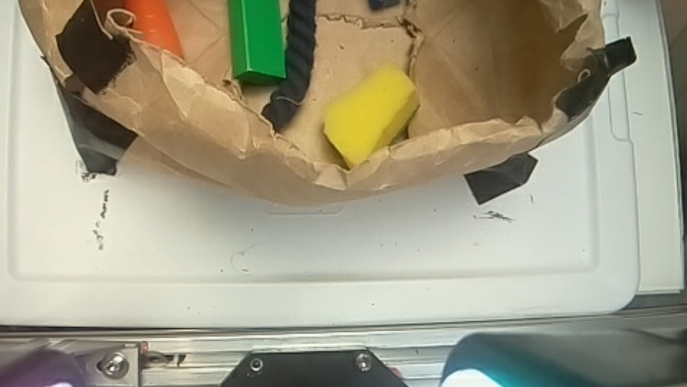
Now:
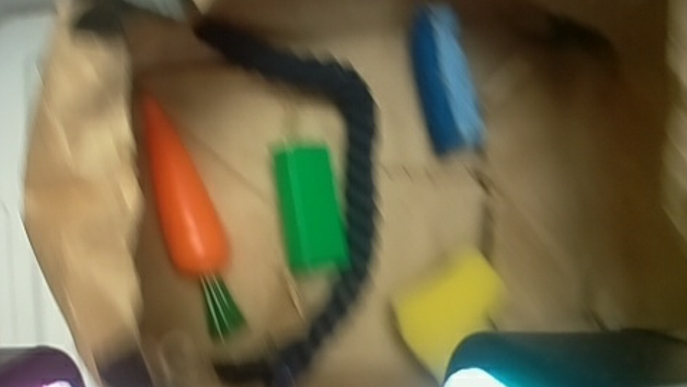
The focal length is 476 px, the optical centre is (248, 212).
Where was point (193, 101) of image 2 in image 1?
out of view
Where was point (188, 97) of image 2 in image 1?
out of view
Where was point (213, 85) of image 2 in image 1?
out of view
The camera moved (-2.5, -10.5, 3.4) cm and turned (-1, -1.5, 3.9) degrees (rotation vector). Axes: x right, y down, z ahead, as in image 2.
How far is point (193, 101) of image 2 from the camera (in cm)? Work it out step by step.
In image 1: out of view, so can't triangulate
Depth by eye ≈ 24.6 cm
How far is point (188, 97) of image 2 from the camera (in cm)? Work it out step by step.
In image 1: out of view, so can't triangulate
Depth by eye ≈ 24.6 cm
